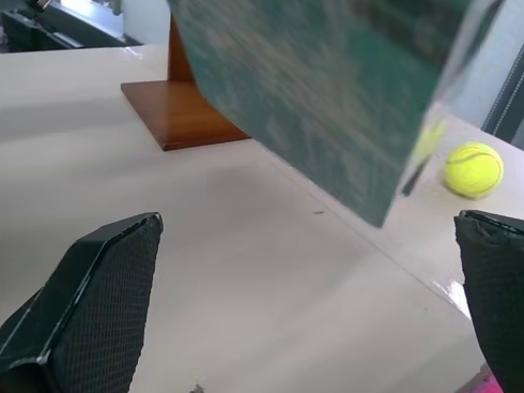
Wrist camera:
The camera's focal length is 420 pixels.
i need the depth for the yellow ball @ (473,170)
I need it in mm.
approximately 453 millimetres
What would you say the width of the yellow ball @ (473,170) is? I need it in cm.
approximately 5.9 centimetres
